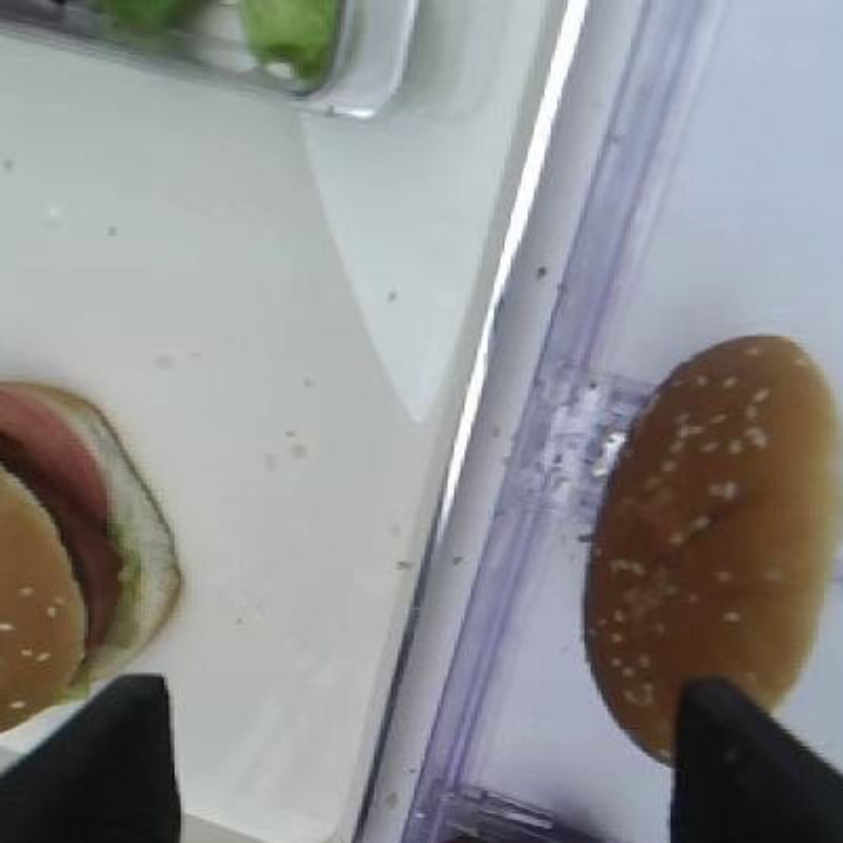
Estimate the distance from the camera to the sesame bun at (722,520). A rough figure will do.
7 inches
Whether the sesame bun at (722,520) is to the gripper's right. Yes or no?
yes
